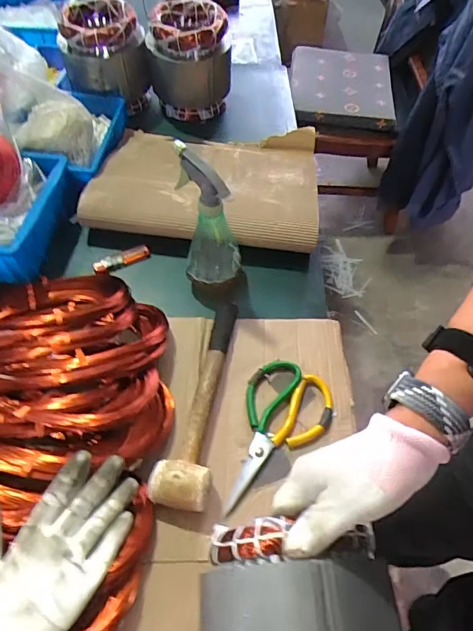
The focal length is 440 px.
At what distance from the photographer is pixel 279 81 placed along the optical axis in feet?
3.081

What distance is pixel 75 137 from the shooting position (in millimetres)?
682

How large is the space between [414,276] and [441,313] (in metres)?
0.212

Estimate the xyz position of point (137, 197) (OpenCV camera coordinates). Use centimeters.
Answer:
(-15.3, -18.2, 66.7)

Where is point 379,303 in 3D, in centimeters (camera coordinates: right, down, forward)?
(54.0, -4.4, 163.4)

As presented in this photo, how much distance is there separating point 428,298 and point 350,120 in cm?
70.4

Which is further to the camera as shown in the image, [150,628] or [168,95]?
[168,95]

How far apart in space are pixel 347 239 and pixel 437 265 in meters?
0.377

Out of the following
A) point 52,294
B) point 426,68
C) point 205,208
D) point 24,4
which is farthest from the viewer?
point 426,68

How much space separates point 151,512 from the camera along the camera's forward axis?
1.542 ft

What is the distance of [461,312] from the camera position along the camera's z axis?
1.116 feet

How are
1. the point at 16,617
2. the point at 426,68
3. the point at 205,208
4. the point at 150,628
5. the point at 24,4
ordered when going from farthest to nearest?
the point at 426,68, the point at 24,4, the point at 205,208, the point at 150,628, the point at 16,617

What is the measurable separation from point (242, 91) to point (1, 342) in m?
0.663

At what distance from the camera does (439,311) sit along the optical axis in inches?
61.40

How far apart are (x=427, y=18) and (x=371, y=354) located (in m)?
1.164

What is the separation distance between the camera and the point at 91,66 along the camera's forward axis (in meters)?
0.760

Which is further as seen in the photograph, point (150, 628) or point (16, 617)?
point (150, 628)

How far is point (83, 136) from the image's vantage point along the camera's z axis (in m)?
0.688

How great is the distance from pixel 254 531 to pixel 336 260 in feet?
4.994

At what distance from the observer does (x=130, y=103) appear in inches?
33.19

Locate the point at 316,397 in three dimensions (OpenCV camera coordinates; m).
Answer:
(0.100, 0.102, 0.550)

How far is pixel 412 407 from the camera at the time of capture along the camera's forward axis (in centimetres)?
31.5

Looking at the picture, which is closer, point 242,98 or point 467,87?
point 242,98
